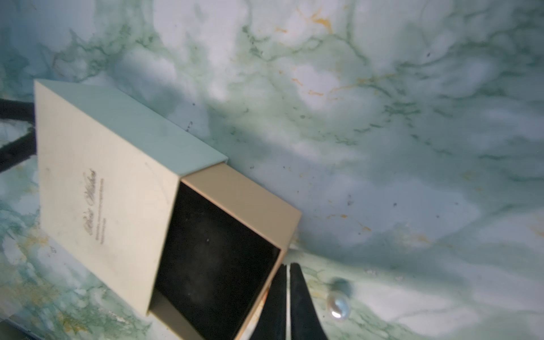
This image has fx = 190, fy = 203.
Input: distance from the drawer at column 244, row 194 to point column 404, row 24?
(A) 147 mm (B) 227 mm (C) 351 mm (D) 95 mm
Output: (D) 95 mm
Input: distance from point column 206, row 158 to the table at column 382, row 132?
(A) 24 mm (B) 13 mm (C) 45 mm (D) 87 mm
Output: (D) 87 mm
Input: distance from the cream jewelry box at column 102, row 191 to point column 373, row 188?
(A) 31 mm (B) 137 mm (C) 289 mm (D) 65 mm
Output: (B) 137 mm
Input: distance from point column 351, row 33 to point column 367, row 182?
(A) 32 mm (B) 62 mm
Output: (B) 62 mm
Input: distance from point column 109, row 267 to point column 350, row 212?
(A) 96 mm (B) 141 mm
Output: (B) 141 mm
